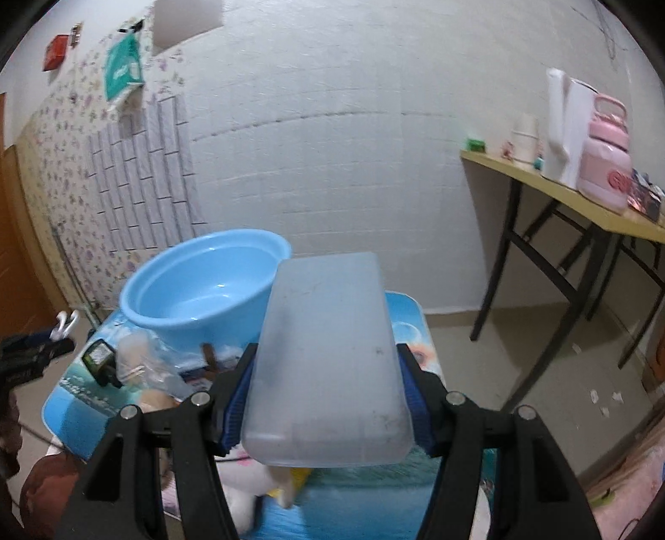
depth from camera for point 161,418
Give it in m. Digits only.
0.061
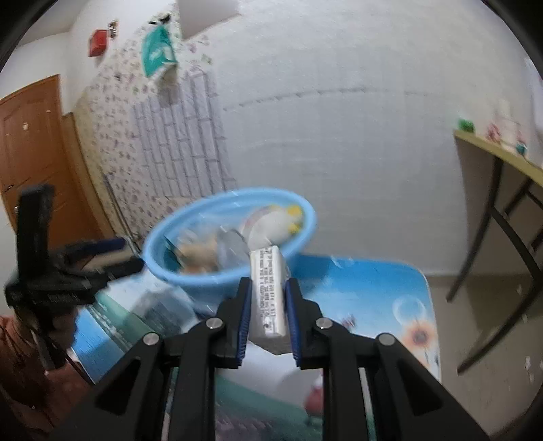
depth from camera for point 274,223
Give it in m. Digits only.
0.255
